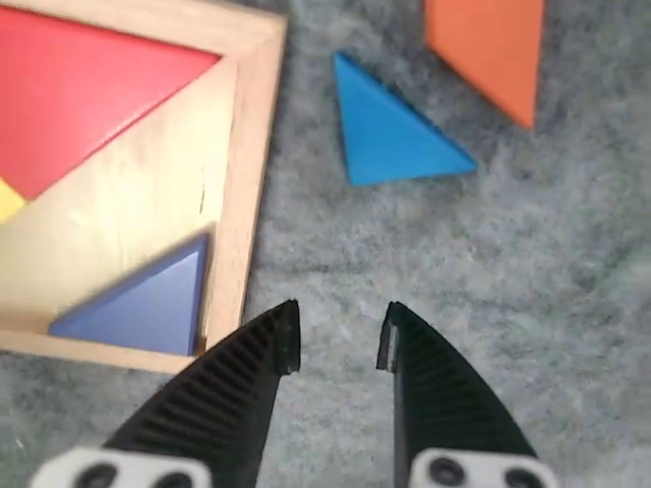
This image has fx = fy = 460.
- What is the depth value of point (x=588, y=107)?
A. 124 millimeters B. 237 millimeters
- A.
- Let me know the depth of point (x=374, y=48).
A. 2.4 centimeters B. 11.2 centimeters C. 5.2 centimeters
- B.
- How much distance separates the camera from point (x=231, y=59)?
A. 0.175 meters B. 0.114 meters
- B.
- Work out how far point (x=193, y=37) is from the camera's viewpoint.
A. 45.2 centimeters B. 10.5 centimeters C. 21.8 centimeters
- B.
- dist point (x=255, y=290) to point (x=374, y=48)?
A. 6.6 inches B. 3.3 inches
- B.
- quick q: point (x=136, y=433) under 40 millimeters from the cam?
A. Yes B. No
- B.
